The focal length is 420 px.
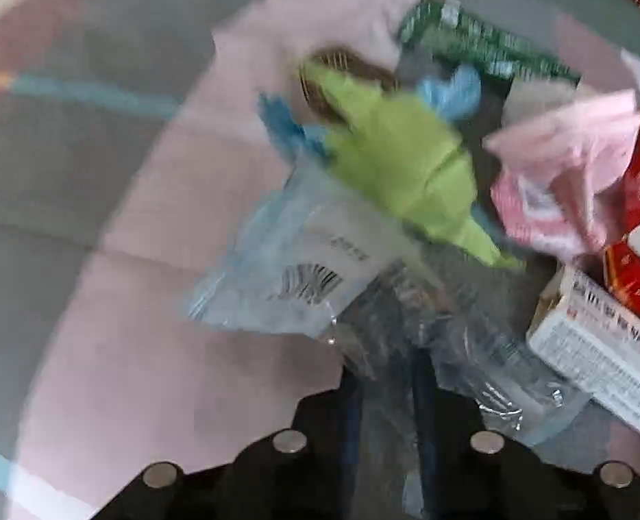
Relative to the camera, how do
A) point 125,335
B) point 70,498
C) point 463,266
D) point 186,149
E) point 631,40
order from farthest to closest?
1. point 631,40
2. point 186,149
3. point 463,266
4. point 125,335
5. point 70,498

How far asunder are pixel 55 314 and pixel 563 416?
0.725 feet

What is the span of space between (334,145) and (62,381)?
0.14 meters

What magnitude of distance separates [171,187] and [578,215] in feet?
0.61

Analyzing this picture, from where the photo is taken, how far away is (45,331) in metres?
0.15

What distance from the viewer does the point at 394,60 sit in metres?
0.27

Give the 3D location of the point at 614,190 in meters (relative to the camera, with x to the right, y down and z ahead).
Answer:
(0.126, -0.031, 0.148)

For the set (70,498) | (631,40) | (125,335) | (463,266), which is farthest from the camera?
(631,40)

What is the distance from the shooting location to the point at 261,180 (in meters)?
0.20

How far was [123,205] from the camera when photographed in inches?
7.25

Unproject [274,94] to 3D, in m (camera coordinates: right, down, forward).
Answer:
(-0.028, -0.094, 0.230)

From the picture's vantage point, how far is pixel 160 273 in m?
0.17

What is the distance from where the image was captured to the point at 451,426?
0.264 ft

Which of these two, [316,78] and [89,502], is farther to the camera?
[316,78]

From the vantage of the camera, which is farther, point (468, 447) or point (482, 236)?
point (482, 236)

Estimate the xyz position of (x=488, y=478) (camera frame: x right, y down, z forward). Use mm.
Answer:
(30, 41, 66)

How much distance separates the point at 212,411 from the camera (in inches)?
5.65

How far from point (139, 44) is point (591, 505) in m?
0.33

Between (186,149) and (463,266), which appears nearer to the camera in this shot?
(463,266)

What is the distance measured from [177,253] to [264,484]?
126mm

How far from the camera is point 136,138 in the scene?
0.681 ft

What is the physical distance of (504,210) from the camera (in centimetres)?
17.7
